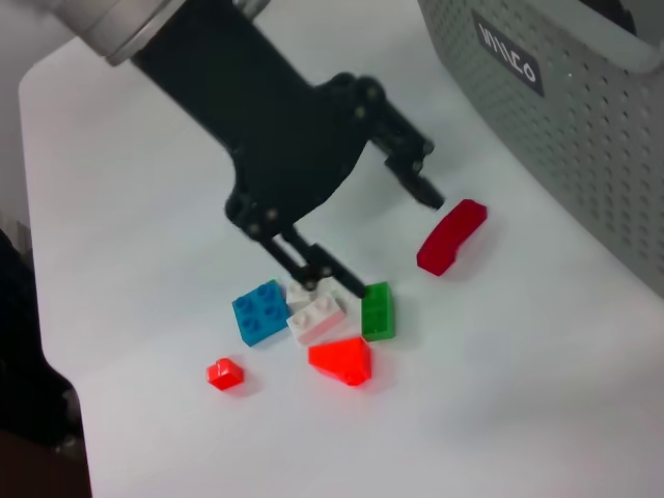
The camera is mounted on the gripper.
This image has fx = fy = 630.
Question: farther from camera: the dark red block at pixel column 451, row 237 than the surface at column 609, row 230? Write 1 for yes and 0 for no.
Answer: 1

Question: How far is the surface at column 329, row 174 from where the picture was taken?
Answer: 25.8 cm

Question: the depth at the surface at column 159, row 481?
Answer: 36.1 cm

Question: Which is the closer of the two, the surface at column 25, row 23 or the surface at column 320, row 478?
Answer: the surface at column 320, row 478

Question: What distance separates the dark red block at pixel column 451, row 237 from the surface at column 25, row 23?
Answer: 57.0 cm

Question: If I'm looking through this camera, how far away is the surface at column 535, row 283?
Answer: 33.1 cm

